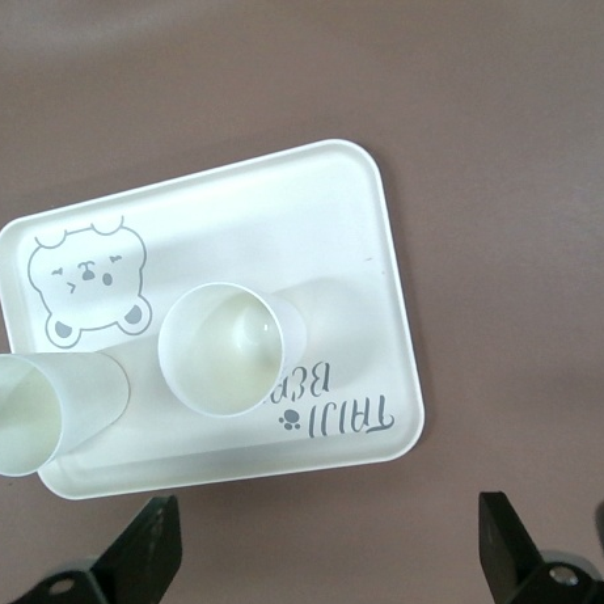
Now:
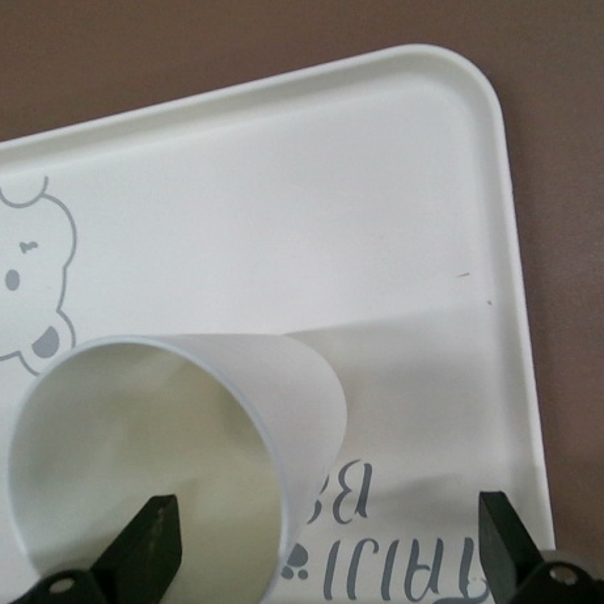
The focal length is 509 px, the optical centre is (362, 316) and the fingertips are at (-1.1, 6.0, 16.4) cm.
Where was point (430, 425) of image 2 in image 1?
[357, 338]
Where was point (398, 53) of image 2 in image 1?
[324, 143]
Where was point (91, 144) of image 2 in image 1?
[150, 197]
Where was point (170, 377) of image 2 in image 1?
[216, 329]
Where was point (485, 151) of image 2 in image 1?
[373, 195]
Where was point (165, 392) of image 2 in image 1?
[214, 336]
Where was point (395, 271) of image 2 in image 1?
[332, 258]
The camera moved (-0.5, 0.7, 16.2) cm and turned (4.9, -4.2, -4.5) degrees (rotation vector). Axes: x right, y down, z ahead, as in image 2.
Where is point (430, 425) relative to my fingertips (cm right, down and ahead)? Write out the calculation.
In image 1: (357, 338)
Lens distortion: small
Corrected for the turn = (357, 338) rotated by (-4.9, 4.2, 4.5) degrees = (391, 383)
Parallax in y = 383 - 425 = -42 px
Pixels from centre = 383 - 316 = 67 px
Depth = (focal length × move down - pixels from centre × move ahead) / parallax = (509 × 0.7 - 67 × 16.2) / (-42) = (356.3 - 1085.4) / (-42) = -729.1 / (-42) = 17.4 cm
Right of the camera = (x - centre x) × depth / focal length = (430 - 362) × 17.4 / 509 = 2.3 cm
Down from the camera = (y - centre y) × depth / focal length = (425 - 316) × 17.4 / 509 = 3.7 cm
From the fingertips = (right, down, depth) - fingertips = (2.3, 3.7, 17.4) - (-1.1, 6.0, 16.4) = (3.4, -2.3, 1.0) cm
Would the fingertips close on that exact spot? no
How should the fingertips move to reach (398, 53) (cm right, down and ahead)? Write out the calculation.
In image 1: (324, 143)
Lens distortion: small
Corrected for the turn = (324, 143) rotated by (-4.9, 4.2, 4.5) degrees = (373, 190)
Parallax in y = 190 - 53 = 137 px
Pixels from centre = 190 - 316 = -126 px
Depth = (focal length × move down - pixels from centre × move ahead) / parallax = (509 × 0.7 - (-126) × 16.2) / 137 = (356.3 - (-2041.2)) / 137 = 2397.5 / 137 = 17.5 cm
Right of the camera ≈ 1.3 cm
Down from the camera ≈ -9.2 cm
From the fingertips = (right, down, depth) - fingertips = (1.3, -9.2, 17.5) - (-1.1, 6.0, 16.4) = (2.4, -15.2, 1.1) cm
Would the fingertips close on that exact spot? no
